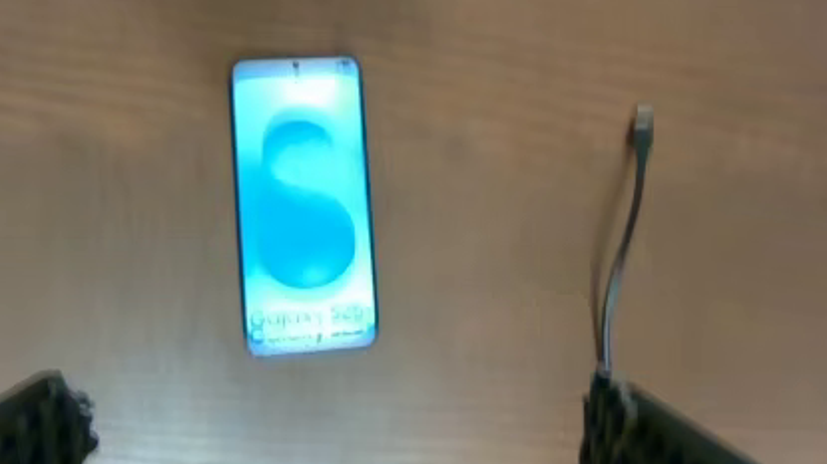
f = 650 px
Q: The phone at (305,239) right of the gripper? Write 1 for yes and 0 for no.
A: 0
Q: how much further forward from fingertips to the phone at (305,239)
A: 23.9cm
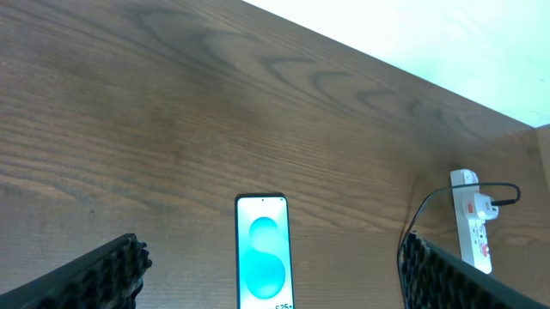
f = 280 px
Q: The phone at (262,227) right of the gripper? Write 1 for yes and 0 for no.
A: 0
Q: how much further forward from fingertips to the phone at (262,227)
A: 21.8cm
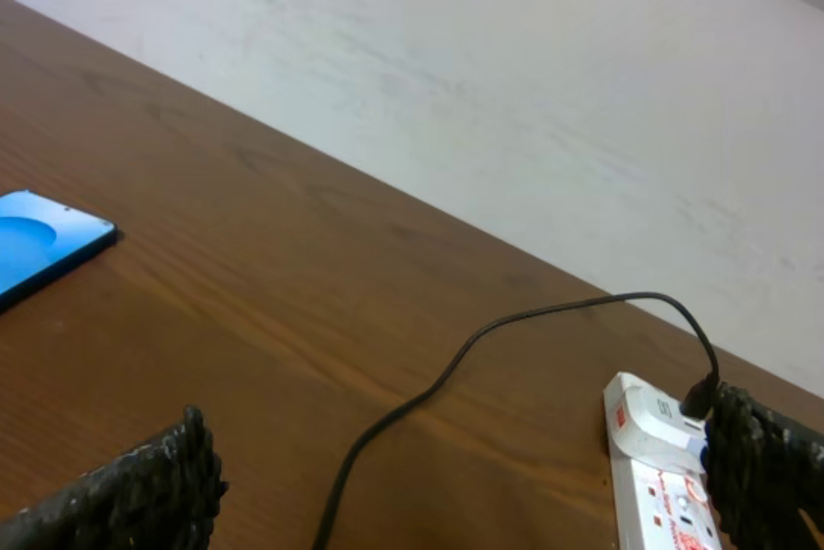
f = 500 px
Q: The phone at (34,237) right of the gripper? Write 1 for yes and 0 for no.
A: 0
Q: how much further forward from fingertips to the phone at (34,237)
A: 22.0cm
